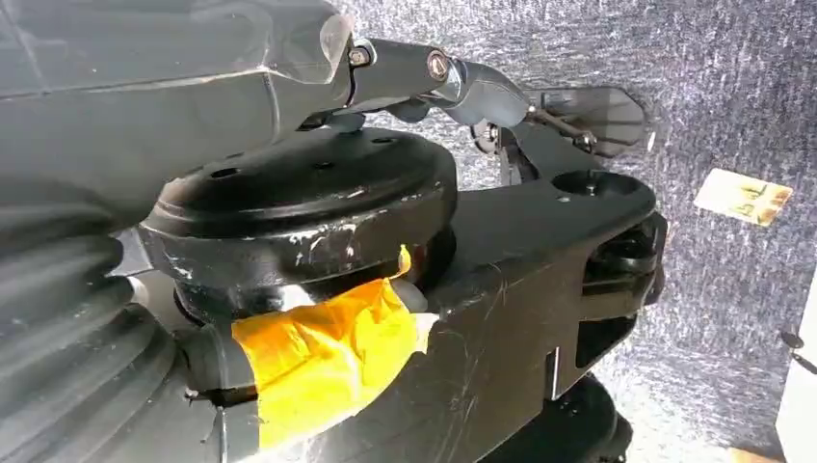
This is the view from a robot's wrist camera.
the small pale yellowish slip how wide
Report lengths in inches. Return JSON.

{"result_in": 2.3}

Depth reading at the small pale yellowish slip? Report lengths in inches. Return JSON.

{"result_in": 22.0}

